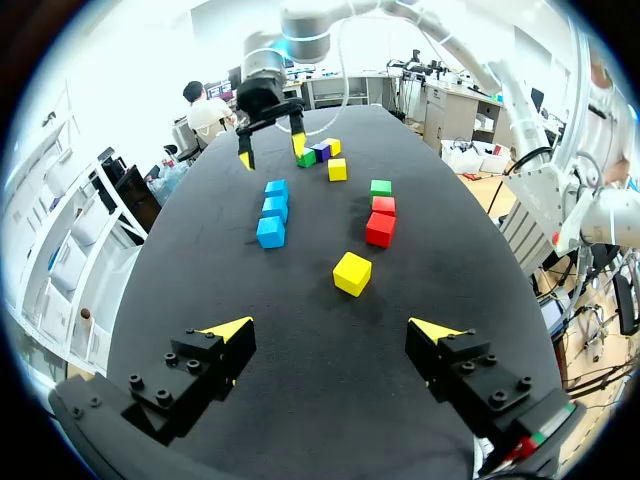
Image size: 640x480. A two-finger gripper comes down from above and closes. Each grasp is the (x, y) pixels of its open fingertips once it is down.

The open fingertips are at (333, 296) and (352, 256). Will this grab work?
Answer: Yes

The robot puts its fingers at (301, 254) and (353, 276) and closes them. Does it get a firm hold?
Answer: No

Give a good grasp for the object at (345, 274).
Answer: [[325, 267], [381, 291]]

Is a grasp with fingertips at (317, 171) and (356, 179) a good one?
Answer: Yes

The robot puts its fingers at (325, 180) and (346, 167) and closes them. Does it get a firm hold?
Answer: Yes

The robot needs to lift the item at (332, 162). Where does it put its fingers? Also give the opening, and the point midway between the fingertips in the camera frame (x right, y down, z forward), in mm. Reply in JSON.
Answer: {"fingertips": [[323, 175], [351, 173]], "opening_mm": 51, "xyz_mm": [15, -129, 371]}

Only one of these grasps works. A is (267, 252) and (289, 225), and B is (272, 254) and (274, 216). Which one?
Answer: A

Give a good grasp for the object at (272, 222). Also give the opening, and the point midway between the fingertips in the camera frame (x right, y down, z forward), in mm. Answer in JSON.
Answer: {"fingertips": [[256, 239], [291, 233]], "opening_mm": 52, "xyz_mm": [-78, -11, 287]}

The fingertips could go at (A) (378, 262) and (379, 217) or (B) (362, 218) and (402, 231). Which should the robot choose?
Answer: B

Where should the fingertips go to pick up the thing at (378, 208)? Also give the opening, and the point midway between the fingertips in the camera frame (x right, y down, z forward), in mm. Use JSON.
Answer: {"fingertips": [[363, 222], [402, 228]], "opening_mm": 54, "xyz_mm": [72, -26, 280]}

